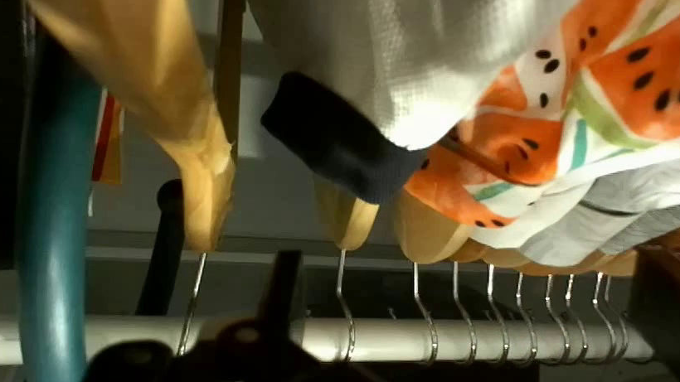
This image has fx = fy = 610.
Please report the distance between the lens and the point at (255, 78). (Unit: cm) approx. 51.6 cm
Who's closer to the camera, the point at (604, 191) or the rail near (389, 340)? the point at (604, 191)
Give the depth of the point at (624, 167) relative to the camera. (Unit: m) approx. 0.240 m
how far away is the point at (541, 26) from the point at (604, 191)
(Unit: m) approx. 0.140 m
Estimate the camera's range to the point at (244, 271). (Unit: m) approx. 0.541 m
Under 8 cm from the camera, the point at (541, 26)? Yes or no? no
